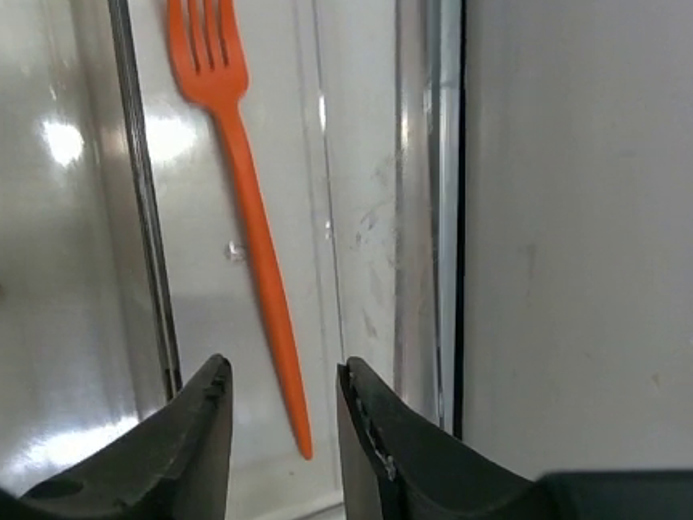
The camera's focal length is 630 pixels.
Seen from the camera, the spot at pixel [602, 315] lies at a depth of 244 mm.
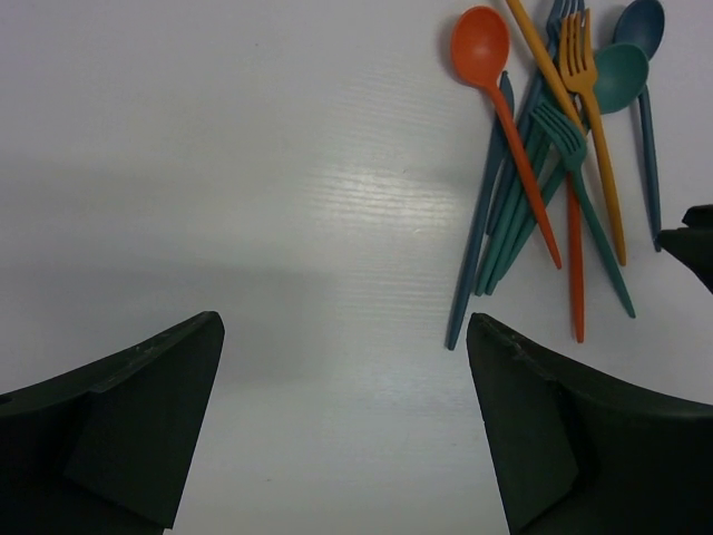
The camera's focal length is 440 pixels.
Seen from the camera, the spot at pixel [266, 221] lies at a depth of 263 mm.
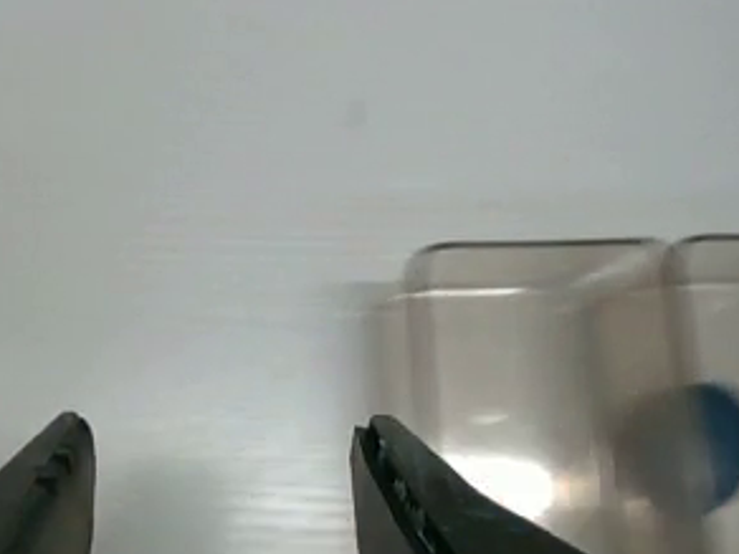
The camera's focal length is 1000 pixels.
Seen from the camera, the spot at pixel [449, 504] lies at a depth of 106 mm.
